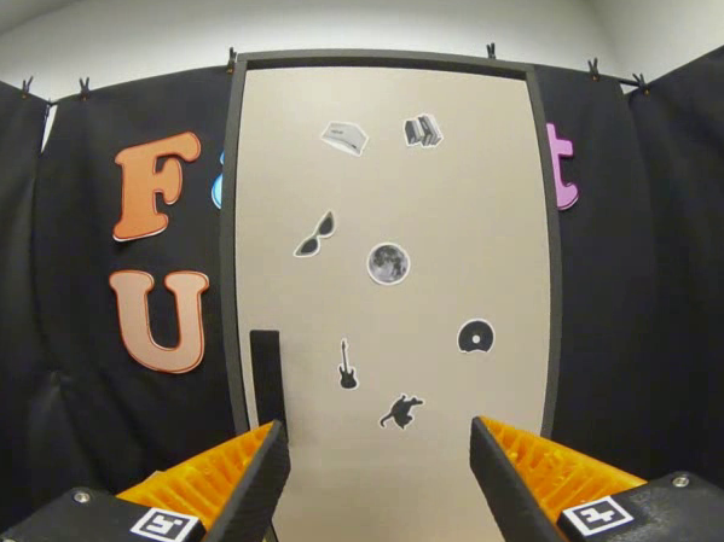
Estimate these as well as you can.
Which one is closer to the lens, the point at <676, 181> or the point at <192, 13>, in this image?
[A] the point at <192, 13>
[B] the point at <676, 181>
[B] the point at <676, 181>
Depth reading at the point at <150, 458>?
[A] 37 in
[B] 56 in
[A] 37 in
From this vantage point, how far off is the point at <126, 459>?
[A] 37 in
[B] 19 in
[A] 37 in
